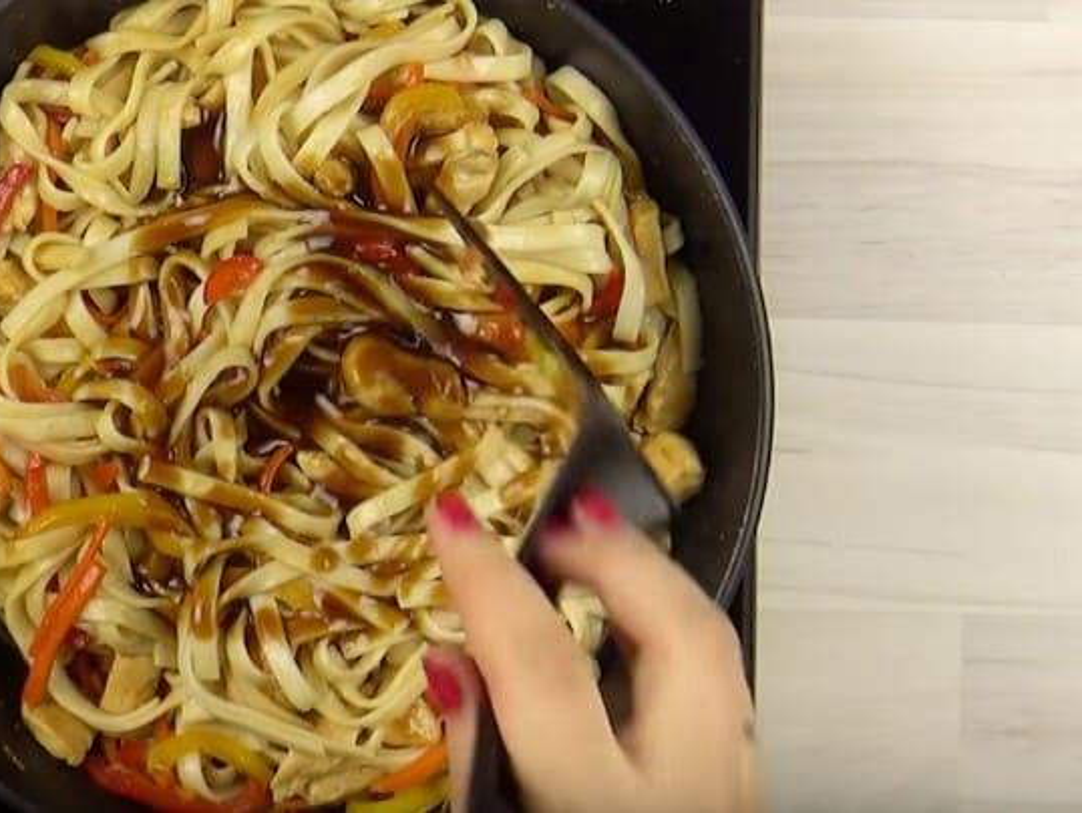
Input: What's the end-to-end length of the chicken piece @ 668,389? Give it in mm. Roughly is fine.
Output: 32
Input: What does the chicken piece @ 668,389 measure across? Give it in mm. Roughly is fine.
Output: 13
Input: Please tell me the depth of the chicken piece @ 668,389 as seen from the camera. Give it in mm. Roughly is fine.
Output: 844
